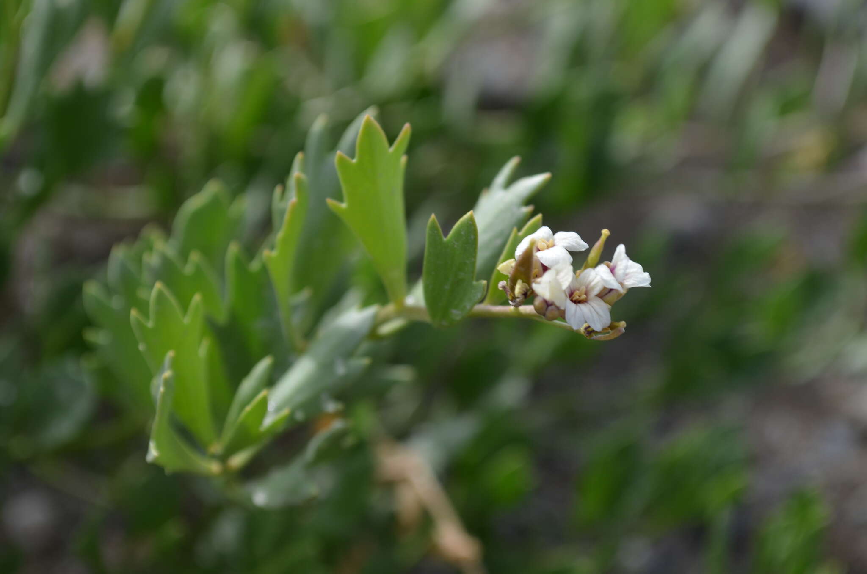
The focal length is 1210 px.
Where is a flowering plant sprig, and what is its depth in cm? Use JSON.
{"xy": [283, 323], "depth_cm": 18.1}
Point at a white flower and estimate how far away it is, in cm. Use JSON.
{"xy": [575, 296], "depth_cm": 15.1}
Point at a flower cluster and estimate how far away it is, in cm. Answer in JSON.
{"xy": [569, 282], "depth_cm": 15.0}
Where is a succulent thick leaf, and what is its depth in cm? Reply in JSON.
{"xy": [318, 211], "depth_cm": 18.8}
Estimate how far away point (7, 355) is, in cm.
22.2
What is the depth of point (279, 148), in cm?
25.7
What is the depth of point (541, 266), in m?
0.153
